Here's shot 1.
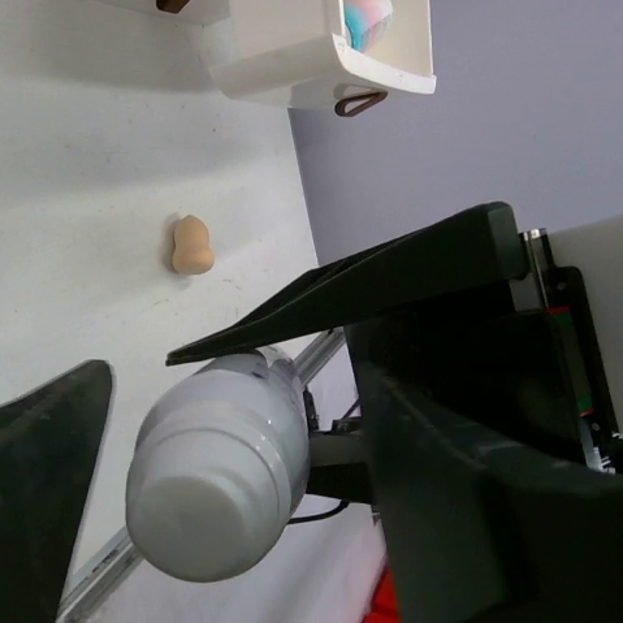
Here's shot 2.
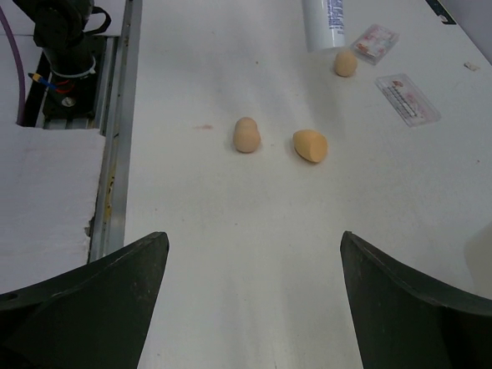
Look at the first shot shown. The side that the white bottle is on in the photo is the left.
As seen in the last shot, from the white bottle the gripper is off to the left.
